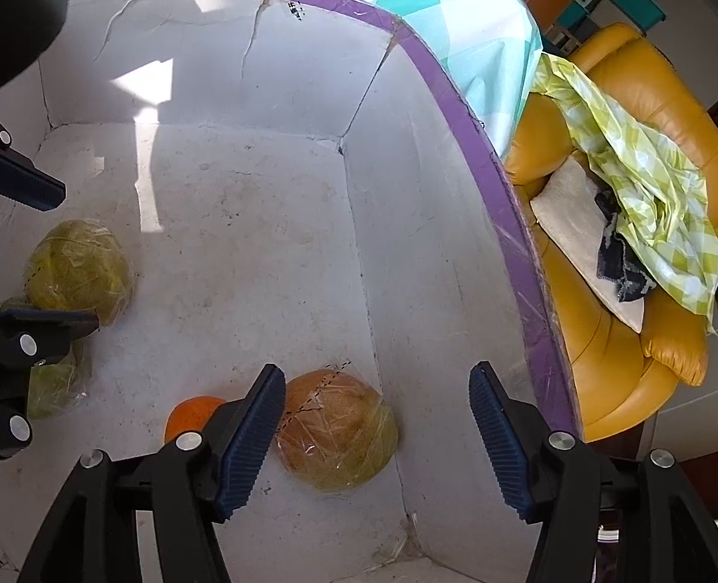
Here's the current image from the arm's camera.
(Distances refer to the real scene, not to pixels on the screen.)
point (324, 276) ↔ point (641, 29) distance - 4108 mm
range to point (253, 96) - 216 mm
proximity winner point (641, 29) vs point (324, 276) - Point (324, 276)
depth reading for point (579, 362) - 650 mm
point (110, 356) depth from viewpoint - 147 mm
straight-line distance point (253, 96) to point (240, 469) - 232 mm
